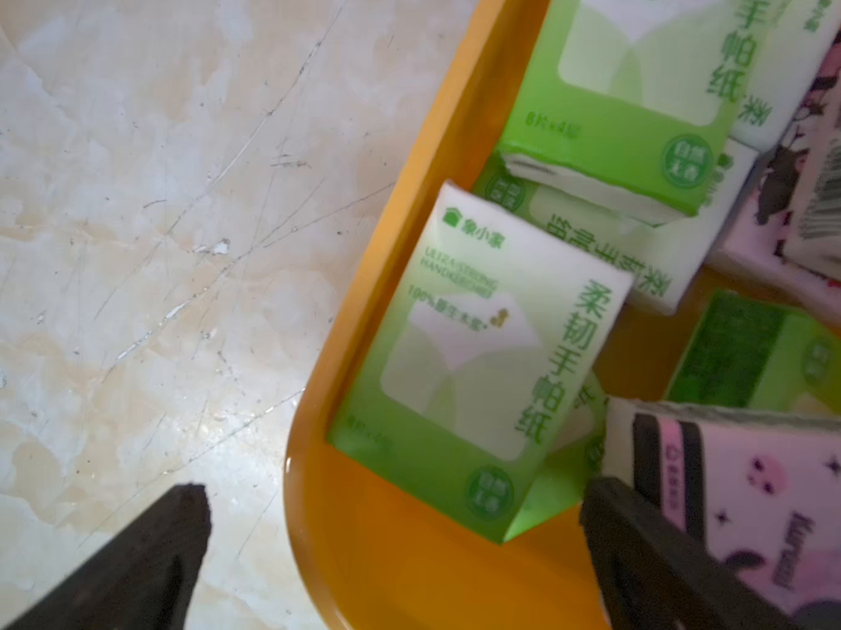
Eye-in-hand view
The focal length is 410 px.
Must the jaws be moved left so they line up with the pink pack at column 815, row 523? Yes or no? No.
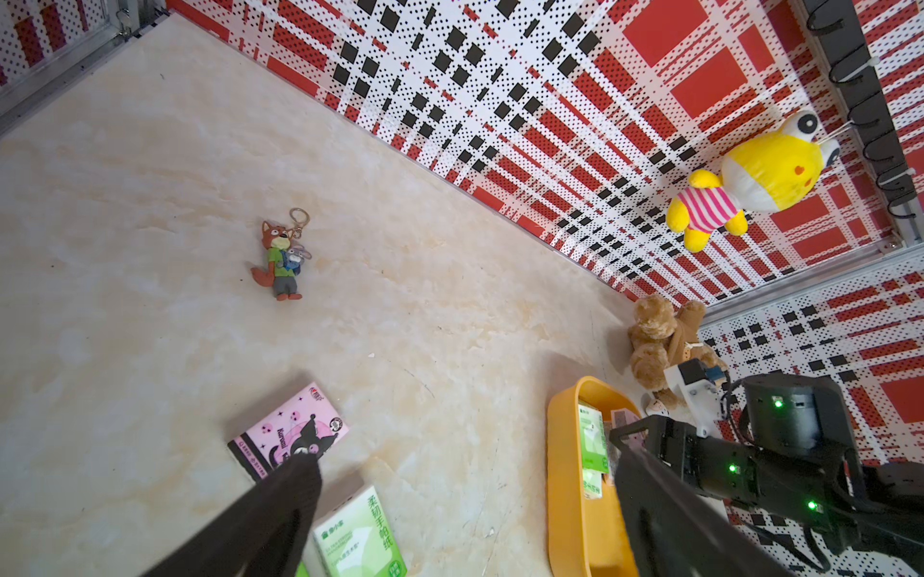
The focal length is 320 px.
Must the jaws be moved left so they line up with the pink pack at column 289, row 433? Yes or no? Yes.
